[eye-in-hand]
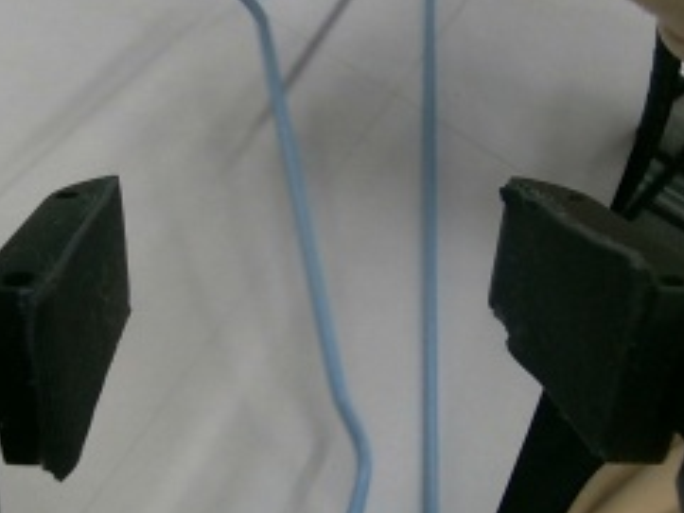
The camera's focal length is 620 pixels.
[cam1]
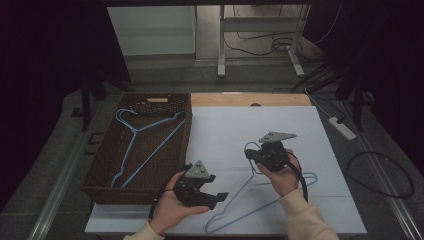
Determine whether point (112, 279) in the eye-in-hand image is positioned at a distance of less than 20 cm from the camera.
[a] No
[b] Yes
[b] Yes
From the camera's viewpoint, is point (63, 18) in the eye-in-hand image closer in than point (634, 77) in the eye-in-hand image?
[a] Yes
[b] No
[a] Yes
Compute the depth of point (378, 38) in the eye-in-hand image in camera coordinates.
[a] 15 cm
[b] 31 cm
[b] 31 cm
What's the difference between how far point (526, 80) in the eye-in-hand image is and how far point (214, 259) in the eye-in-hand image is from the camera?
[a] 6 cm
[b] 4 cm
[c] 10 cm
[c] 10 cm
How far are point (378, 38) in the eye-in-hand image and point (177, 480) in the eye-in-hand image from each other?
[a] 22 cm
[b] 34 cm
[a] 22 cm
